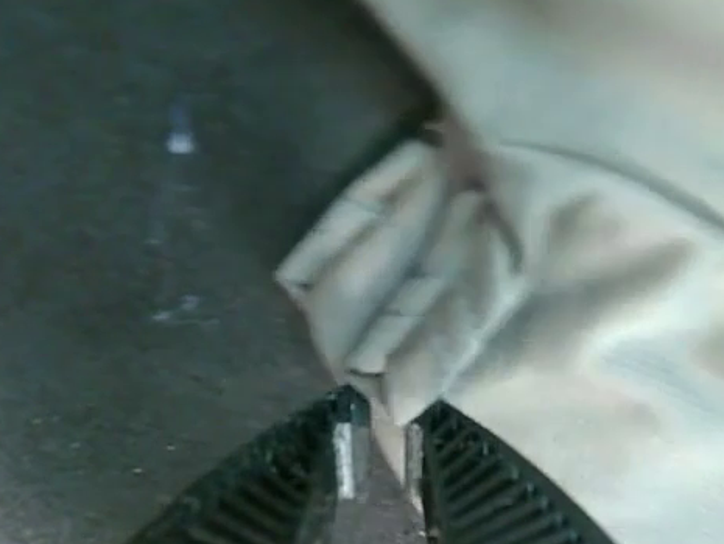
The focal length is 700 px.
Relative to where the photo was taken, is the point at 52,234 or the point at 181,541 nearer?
the point at 181,541

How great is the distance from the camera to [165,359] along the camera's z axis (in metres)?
0.143

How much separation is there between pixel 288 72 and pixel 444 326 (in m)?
0.051

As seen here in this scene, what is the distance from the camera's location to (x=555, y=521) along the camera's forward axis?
0.306 ft

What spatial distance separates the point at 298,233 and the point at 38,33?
5.0 cm

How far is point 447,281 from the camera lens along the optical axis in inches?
5.05

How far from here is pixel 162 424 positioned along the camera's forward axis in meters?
0.151

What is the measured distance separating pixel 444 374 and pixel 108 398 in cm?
7.1

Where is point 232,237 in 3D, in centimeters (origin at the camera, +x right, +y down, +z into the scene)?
(-2.3, -0.6, 12.9)

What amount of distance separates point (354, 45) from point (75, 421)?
9.8 centimetres

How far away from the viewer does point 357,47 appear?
0.111 m

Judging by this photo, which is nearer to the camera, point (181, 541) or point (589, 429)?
point (181, 541)

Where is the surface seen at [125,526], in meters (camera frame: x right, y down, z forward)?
(-0.055, 0.059, 0.167)

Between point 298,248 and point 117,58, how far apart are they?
0.041m

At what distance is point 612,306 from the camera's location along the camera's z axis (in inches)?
5.12

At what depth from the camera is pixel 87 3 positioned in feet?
0.372

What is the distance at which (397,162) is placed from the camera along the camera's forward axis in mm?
120

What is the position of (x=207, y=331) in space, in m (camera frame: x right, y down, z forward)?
(-0.030, 0.012, 0.139)

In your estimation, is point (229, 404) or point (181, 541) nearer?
point (181, 541)

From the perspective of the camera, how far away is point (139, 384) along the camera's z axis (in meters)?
0.147
